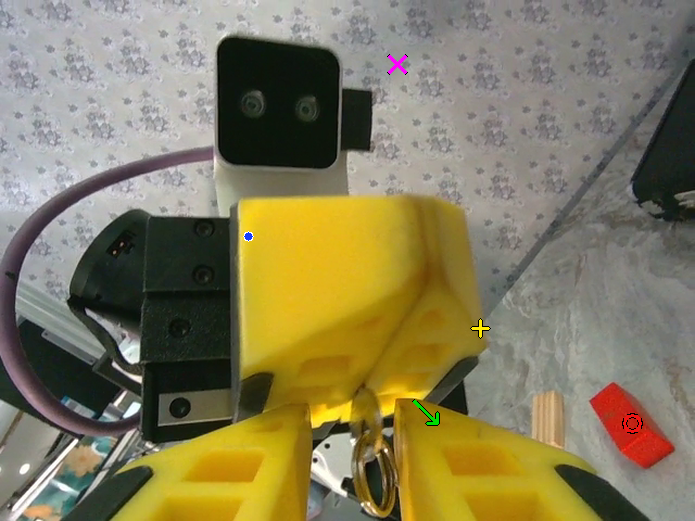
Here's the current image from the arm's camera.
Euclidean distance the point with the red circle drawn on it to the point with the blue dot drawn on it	0.39 m.
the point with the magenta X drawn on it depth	0.65 m.
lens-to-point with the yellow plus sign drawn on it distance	0.08 m.
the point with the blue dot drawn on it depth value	0.08 m.
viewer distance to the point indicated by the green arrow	0.08 m.
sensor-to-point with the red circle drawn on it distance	0.34 m.
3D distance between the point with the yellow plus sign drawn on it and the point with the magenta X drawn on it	0.65 m.
